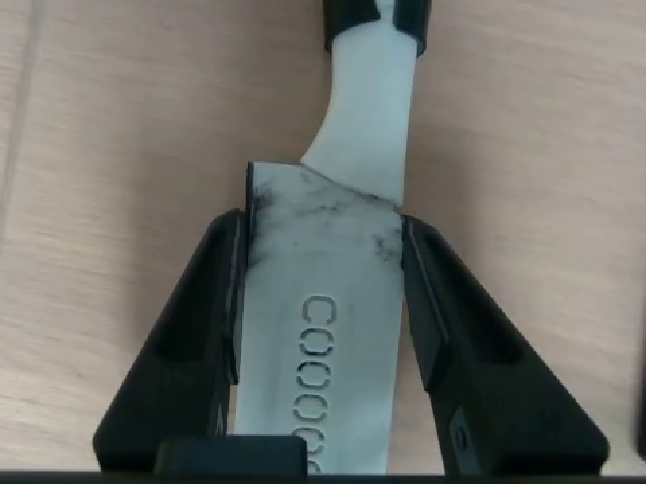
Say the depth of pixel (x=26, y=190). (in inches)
about 4.5 inches
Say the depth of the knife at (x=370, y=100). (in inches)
about 4.7 inches
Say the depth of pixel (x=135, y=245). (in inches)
about 4.7 inches
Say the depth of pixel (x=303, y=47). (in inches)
about 4.7 inches
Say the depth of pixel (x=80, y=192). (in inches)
about 4.6 inches
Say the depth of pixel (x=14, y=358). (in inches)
about 4.7 inches
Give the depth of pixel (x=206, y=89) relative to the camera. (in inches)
about 4.6 inches
